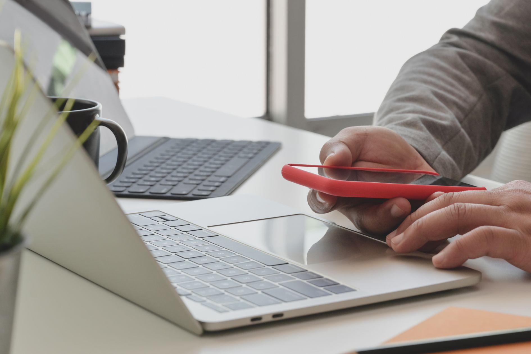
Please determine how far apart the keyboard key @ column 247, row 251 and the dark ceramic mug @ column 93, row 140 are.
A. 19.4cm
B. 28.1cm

A

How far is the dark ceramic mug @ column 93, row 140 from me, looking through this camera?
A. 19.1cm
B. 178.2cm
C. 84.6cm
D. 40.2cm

C

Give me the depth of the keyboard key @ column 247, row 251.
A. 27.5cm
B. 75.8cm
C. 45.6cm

B

